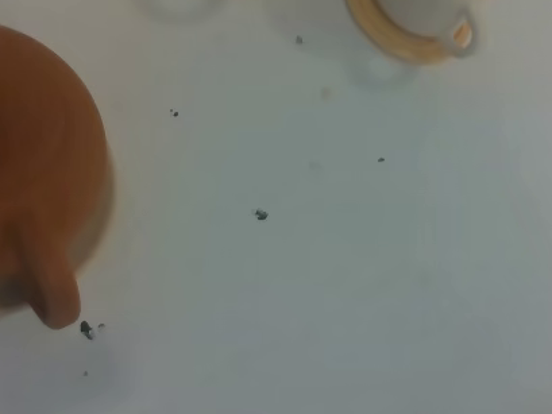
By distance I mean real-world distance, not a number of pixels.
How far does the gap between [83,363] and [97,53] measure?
136 millimetres

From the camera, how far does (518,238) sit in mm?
396

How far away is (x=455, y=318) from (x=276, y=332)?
0.286 feet

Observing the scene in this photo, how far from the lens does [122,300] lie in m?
0.325

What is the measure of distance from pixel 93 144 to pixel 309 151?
0.121 m

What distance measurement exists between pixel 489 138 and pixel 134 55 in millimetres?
179

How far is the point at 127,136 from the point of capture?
1.163 ft

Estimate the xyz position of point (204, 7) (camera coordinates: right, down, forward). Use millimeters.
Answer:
(-33, -93, 390)

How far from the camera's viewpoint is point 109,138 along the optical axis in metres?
0.352

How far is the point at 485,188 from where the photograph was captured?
40.1cm

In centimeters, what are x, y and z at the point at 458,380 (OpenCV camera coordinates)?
(8.0, 7.7, 35.5)

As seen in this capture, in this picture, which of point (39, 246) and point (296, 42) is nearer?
point (39, 246)

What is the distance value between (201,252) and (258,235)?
0.026m

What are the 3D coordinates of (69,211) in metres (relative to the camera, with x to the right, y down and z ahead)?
(-0.069, 0.002, 0.280)

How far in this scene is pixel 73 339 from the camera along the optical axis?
31.3 cm

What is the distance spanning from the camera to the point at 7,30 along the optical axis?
0.286 meters

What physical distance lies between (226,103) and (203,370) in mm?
123

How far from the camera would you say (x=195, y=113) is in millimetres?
368

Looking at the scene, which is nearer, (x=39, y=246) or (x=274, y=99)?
(x=39, y=246)

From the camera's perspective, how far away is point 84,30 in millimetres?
367
